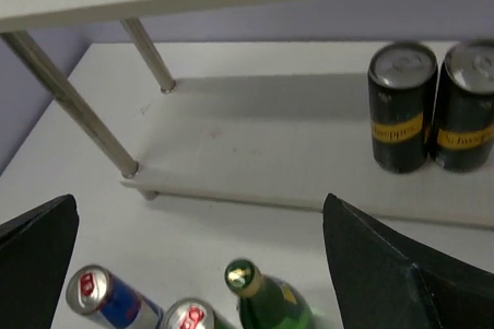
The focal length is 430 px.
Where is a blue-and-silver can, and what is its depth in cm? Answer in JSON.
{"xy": [101, 297], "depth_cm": 42.9}
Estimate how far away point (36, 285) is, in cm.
11.8
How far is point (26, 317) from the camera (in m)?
0.112
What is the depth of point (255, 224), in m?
0.566
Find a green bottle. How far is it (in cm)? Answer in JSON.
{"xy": [275, 315], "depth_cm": 36.7}
